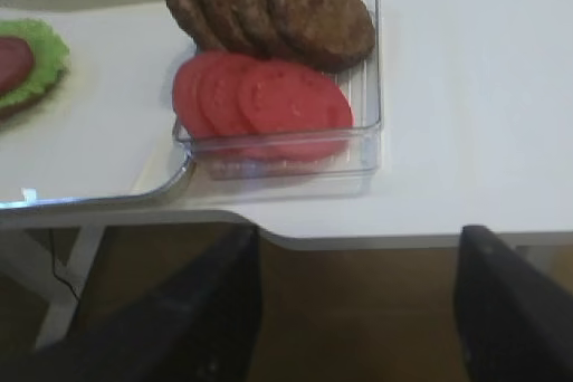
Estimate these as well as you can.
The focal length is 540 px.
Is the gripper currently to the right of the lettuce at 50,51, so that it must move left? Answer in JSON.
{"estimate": true}
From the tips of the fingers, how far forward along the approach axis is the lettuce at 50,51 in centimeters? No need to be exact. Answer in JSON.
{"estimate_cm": 35}
